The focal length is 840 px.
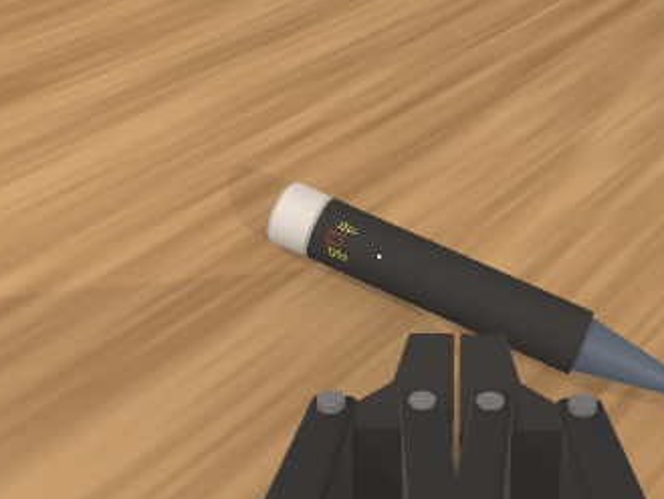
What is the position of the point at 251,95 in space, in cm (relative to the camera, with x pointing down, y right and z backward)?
(-4.2, -2.2, -23.3)

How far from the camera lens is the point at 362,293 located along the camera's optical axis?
0.643 ft

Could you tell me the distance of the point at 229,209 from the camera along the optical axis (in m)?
0.208

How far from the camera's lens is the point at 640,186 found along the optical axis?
0.226 metres

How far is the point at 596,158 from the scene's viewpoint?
0.760 feet

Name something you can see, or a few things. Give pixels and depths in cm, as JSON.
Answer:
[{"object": "marker", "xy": [465, 291], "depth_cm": 18.2}]

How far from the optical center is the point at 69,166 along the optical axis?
0.692ft

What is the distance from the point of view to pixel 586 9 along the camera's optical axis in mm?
278

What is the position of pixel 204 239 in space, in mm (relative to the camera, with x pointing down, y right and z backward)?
(-3, -29, -201)

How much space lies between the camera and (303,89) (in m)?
0.236

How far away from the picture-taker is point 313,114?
23.1 centimetres
